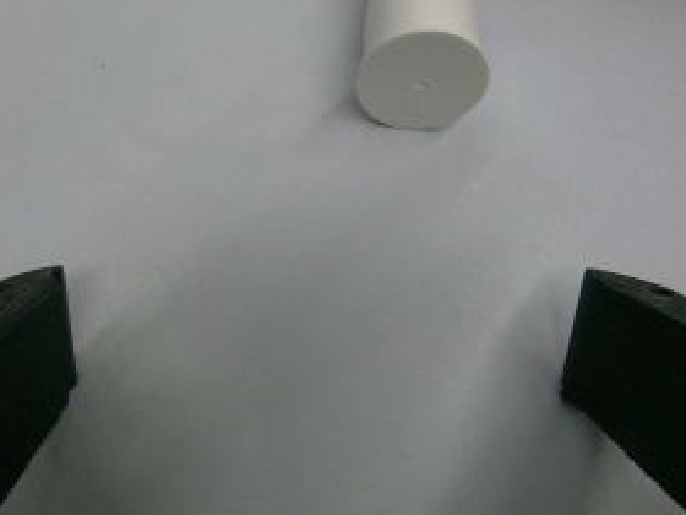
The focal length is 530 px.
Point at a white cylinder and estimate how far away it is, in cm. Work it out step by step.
Location: (422, 82)
Edges: (366, 42), (476, 42)
Span in pixels = 476 - 366 = 110 px
Actual span ≈ 2.1 cm
Distance from the camera = focal length · actual span / span in pixels = 530 · 2.1 / 110 = 10.1 cm
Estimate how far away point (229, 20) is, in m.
0.141
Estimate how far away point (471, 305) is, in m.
0.106
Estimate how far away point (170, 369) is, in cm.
10.1
